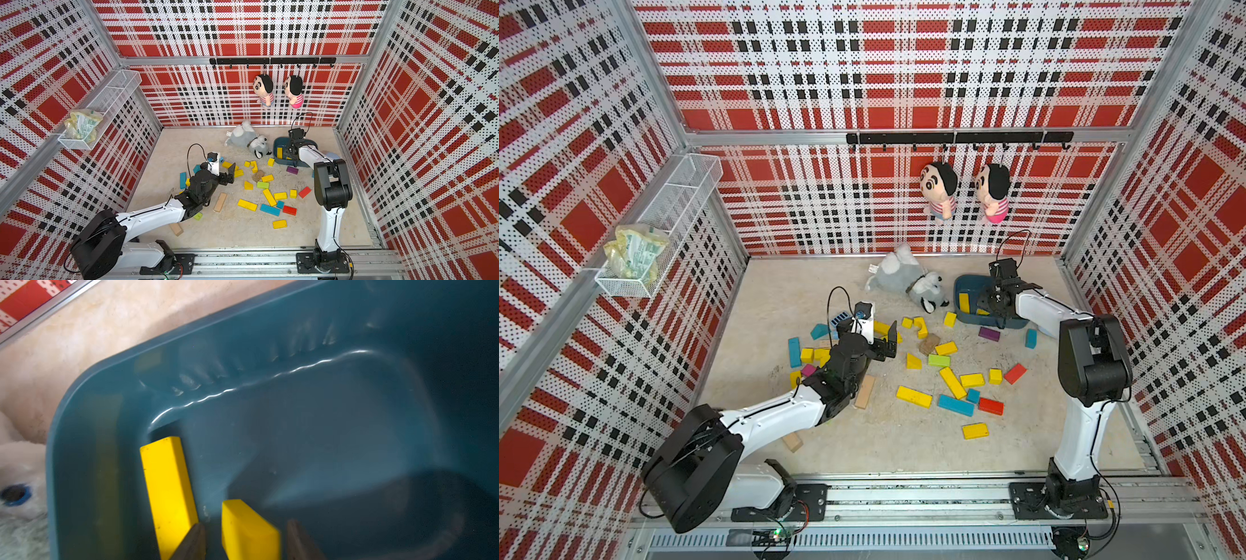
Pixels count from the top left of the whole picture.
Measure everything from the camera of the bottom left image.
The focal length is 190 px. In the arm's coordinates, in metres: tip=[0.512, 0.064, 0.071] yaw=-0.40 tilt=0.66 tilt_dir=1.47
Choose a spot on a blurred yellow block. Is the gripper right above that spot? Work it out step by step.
Blurred yellow block: at (252, 547)
Going straight down, the gripper lands at: (244, 538)
Gap right in the image ≈ 0.005 m
Gap up in the image ≈ 0.000 m
Image right, in the arm's axes = (cos(yaw), sin(yaw)) = (cos(-0.40), sin(-0.40)) = (0.921, -0.389)
Image up, in the arm's axes = (-sin(yaw), cos(yaw)) = (0.389, 0.921)
Move = gap right * image right + gap up * image up = 0.005 * (0.921, -0.389) + 0.000 * (0.389, 0.921) = (0.005, -0.002) m
New position = tip + move = (0.512, 0.064) + (0.005, -0.002) = (0.517, 0.062) m
Distance to move = sqrt(0.005^2 + (-0.002)^2) = 0.005 m
Lined up (within 0.02 m)? 0.005 < 0.02, so yes
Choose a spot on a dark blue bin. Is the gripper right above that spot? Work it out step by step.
Dark blue bin: at (263, 337)
Going straight down, the gripper lands at: (244, 538)
Gap right in the image ≈ 0.010 m
Gap up in the image ≈ 0.105 m
Image right, in the arm's axes = (cos(yaw), sin(yaw)) = (cos(-0.40), sin(-0.40)) = (0.921, -0.389)
Image up, in the arm's axes = (-sin(yaw), cos(yaw)) = (0.389, 0.921)
Move = gap right * image right + gap up * image up = 0.010 * (0.921, -0.389) + 0.105 * (0.389, 0.921) = (0.050, 0.093) m
New position = tip + move = (0.512, 0.064) + (0.050, 0.093) = (0.562, 0.157) m
Distance to move = sqrt(0.050^2 + 0.093^2) = 0.106 m
Lined up (within 0.02 m)? 0.106 >= 0.02, so no
